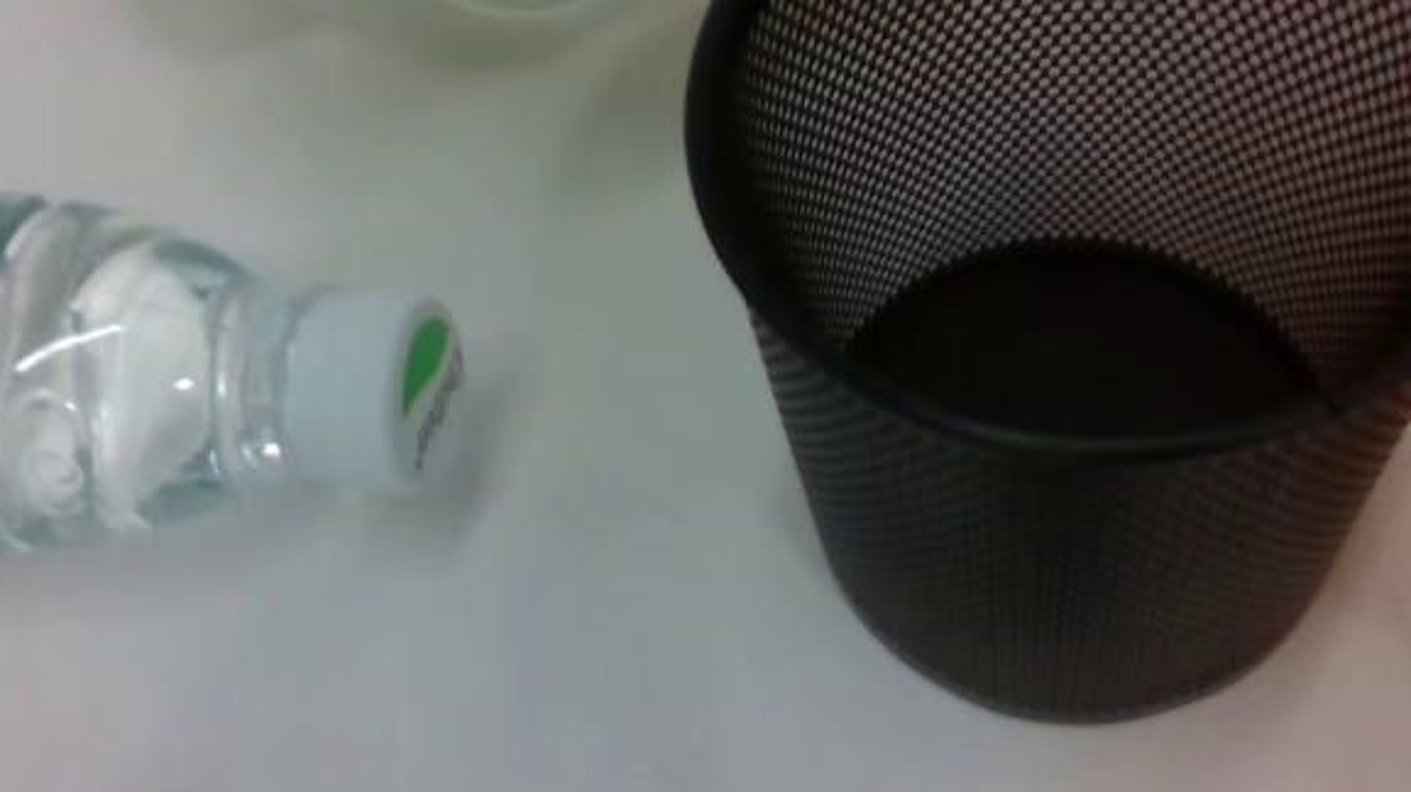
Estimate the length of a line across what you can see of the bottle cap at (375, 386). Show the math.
Actual size ≈ 3.0 cm
Edge pixels: (375, 294), (375, 487)
Apparent size = 487 − 294 = 193 px
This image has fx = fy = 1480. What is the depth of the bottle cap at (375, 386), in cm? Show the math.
Depth = focal length × actual size / apparent size = 1480 × 3.0 / 193 = 23.0 cm
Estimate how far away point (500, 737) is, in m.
0.241
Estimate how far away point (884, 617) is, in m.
0.221
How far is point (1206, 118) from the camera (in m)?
0.210
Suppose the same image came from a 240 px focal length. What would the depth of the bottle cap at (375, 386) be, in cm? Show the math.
Depth = focal length × actual size / apparent size = 240 × 3.0 / 193 = 3.7 cm
